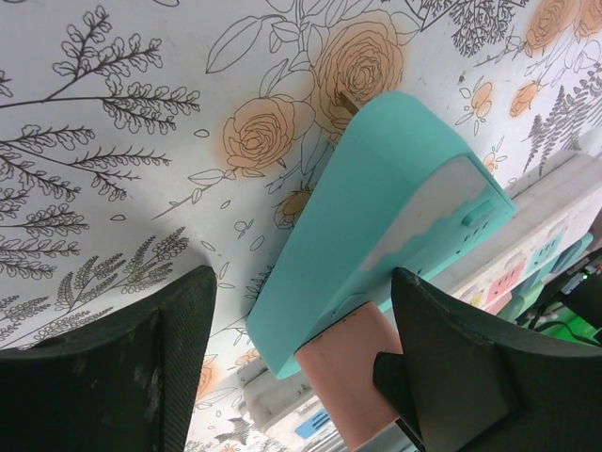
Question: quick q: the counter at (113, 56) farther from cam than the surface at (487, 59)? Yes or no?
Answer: No.

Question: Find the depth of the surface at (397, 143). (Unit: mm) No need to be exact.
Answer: 107 mm.

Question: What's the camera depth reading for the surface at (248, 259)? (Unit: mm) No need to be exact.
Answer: 160 mm.

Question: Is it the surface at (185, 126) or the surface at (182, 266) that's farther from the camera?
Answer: The surface at (182, 266).

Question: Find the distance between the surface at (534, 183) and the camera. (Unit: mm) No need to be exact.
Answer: 267 mm.

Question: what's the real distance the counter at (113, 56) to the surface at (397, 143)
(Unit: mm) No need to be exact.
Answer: 78 mm.

